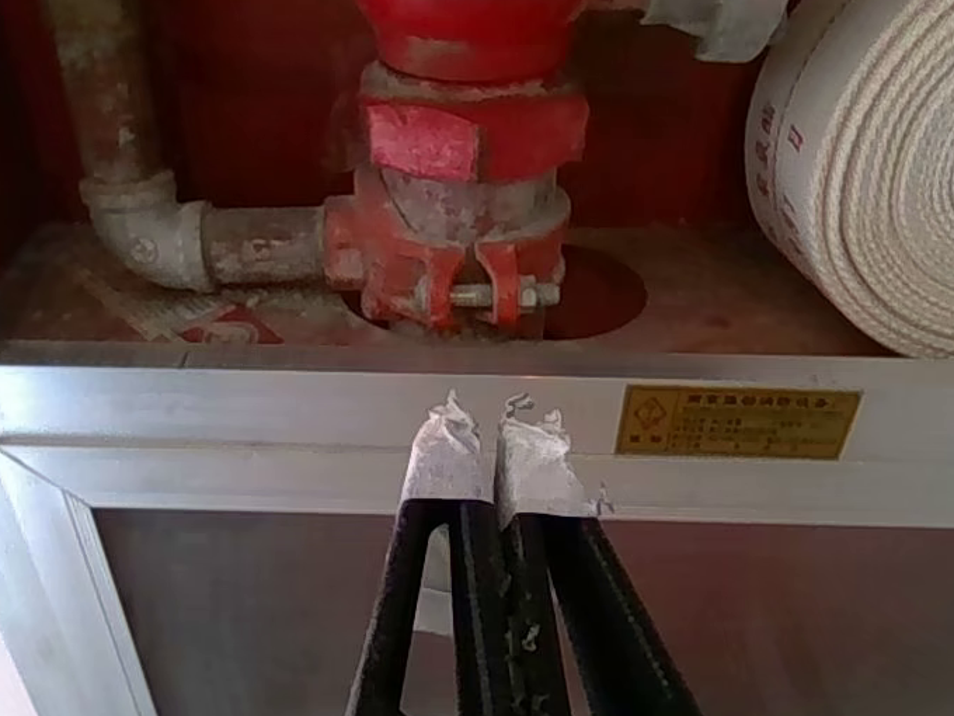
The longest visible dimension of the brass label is 0.091 m.
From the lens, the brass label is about 0.359 m away.
